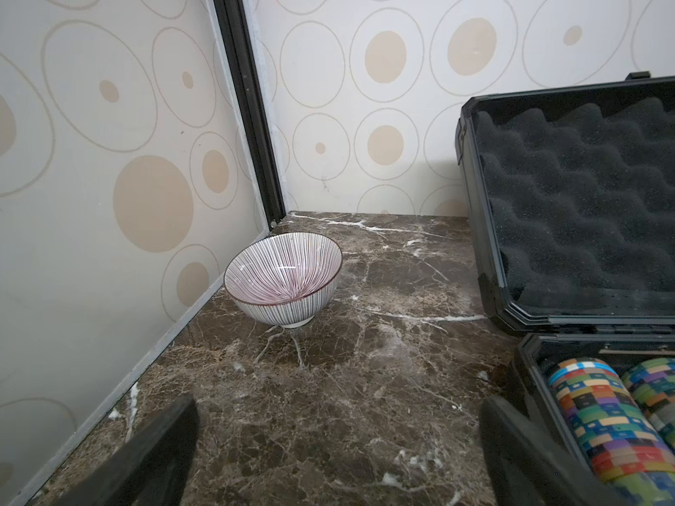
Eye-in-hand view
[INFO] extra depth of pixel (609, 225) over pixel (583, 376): 6.5 centimeters.
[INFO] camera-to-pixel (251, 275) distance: 30.0 centimeters.
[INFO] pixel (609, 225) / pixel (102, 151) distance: 46.0 centimeters.
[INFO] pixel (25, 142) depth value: 22.1 centimeters.
